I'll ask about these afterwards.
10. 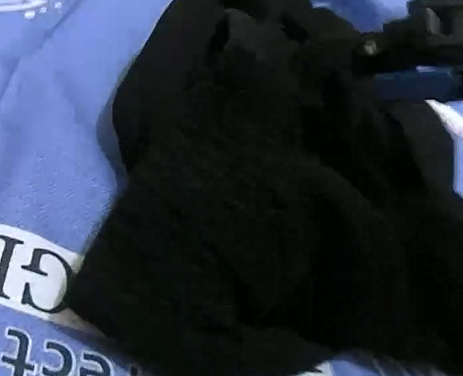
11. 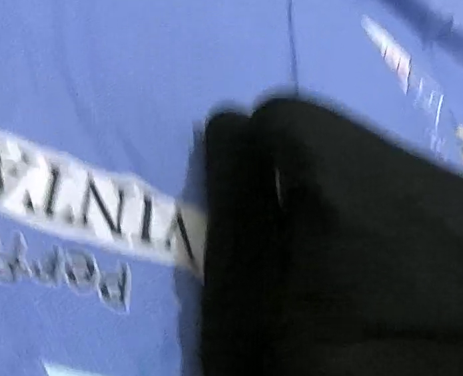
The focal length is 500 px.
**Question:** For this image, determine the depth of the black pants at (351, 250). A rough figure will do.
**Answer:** about 18cm

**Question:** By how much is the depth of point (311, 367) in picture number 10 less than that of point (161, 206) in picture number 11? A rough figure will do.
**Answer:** 3cm

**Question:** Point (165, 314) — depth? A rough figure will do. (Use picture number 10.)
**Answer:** about 17cm

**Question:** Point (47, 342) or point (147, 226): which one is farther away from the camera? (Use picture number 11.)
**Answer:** point (147, 226)

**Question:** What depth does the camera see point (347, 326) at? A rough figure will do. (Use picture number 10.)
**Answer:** about 20cm

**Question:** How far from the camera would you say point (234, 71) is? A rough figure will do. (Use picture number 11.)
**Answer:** about 32cm

